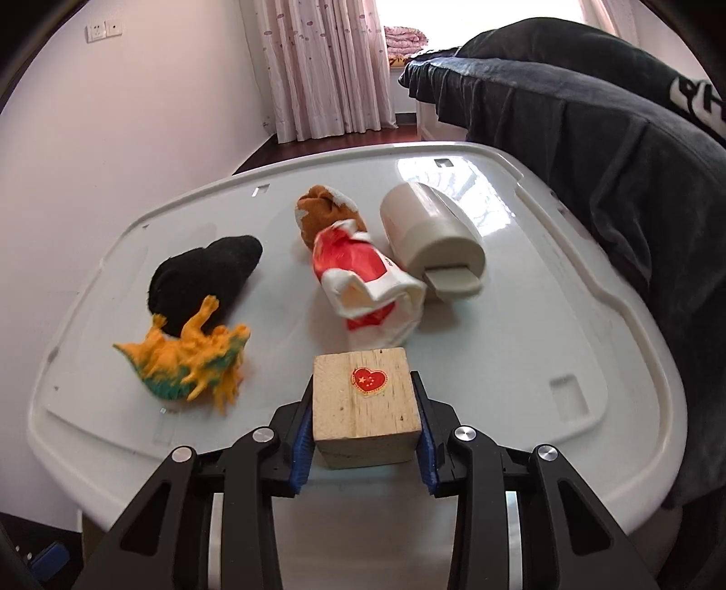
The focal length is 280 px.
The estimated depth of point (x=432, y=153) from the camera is 31.3 cm.
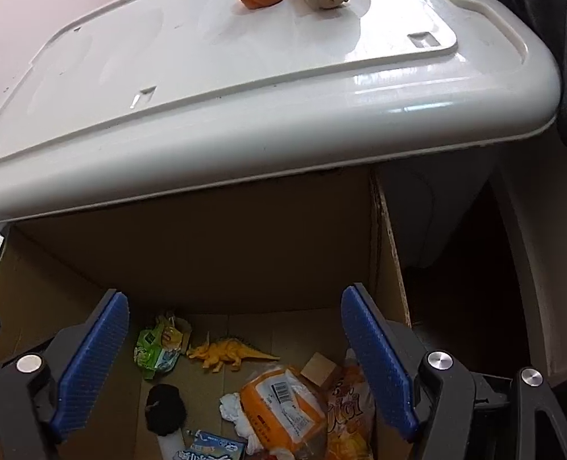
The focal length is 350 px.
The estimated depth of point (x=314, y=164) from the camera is 19.6 cm.
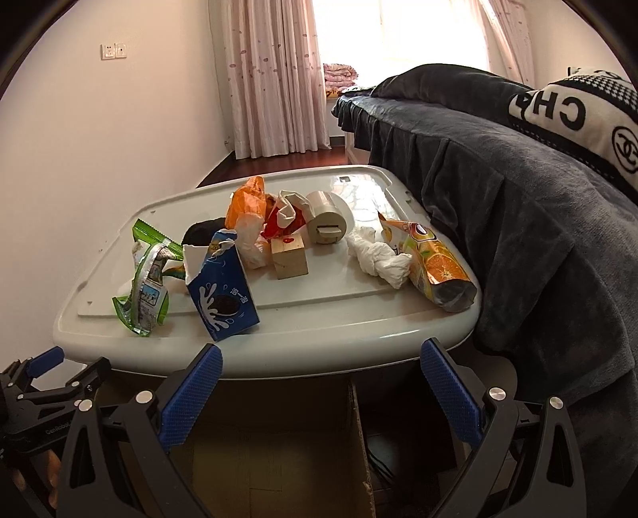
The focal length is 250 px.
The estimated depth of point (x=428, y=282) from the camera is 18.6 cm.
